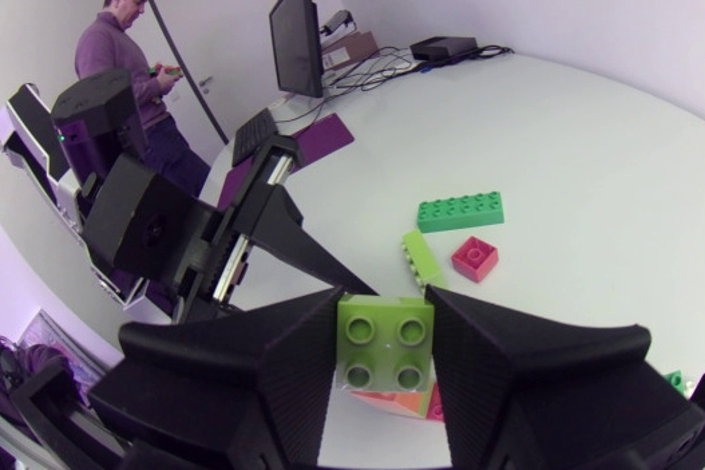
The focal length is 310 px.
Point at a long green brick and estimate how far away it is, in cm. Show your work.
Position in the image: (462, 210)
Edge pixels: (417, 218), (501, 207)
Apparent span = √((501 - 417)² + (218 - 207)²) = 85 px
Actual span ≈ 9.3 cm
Distance = focal length × actual span / apparent span = 310 × 9.3 / 85 = 33.9 cm
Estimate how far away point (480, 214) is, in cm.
31.1
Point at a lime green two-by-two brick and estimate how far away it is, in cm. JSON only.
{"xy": [385, 328], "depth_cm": 9.6}
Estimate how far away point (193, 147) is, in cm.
224.9
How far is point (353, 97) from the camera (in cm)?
85.8
